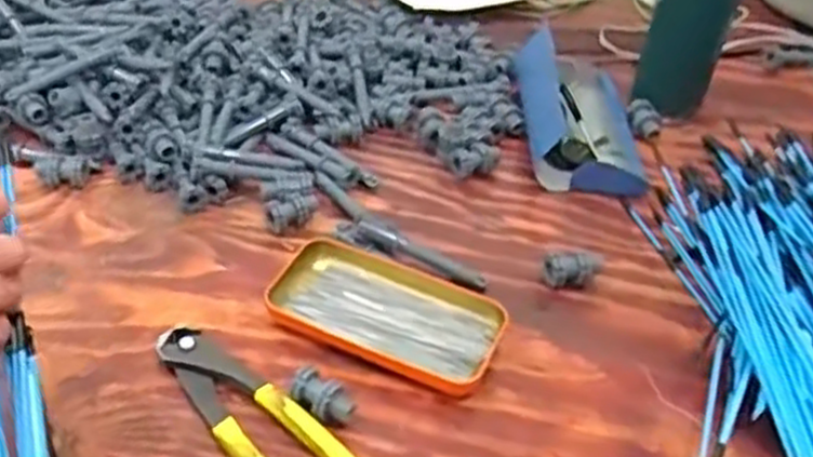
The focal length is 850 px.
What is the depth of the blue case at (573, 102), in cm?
71.6
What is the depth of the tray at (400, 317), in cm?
55.0
